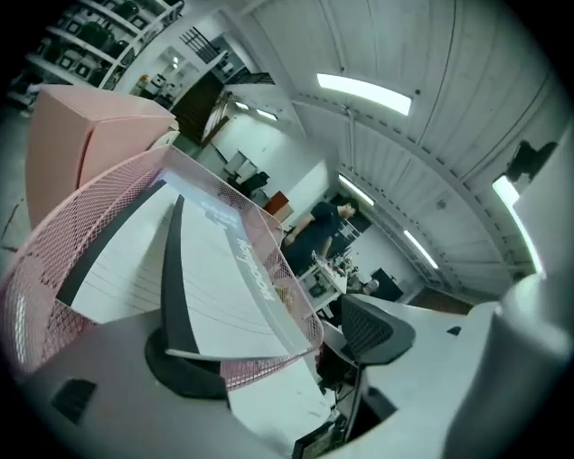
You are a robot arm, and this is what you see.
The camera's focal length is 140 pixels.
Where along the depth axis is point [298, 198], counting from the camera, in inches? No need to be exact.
About 150 inches from the camera.
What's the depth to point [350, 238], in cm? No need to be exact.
Approximately 420 centimeters.
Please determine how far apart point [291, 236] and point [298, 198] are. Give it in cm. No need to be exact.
Straight line: 257 centimeters.
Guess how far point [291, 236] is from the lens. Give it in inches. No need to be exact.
The depth is 57 inches.
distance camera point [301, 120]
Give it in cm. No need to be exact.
Depth: 289 centimeters.
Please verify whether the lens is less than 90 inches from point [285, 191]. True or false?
false
